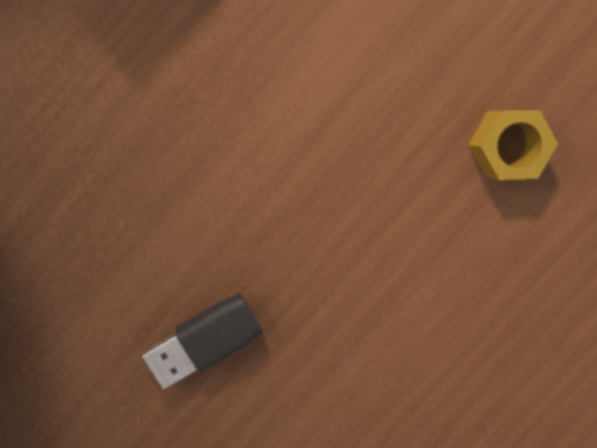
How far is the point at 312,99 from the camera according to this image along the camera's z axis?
210mm

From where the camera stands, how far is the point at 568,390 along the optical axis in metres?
0.23

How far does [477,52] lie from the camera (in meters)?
0.21

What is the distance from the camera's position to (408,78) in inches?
8.37

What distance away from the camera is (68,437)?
216 mm

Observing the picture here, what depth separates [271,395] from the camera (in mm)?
222

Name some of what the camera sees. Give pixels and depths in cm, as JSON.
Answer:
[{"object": "plug", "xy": [203, 341], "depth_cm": 20.7}, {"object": "nut", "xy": [532, 151], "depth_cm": 21.5}]

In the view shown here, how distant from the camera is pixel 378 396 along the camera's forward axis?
227mm
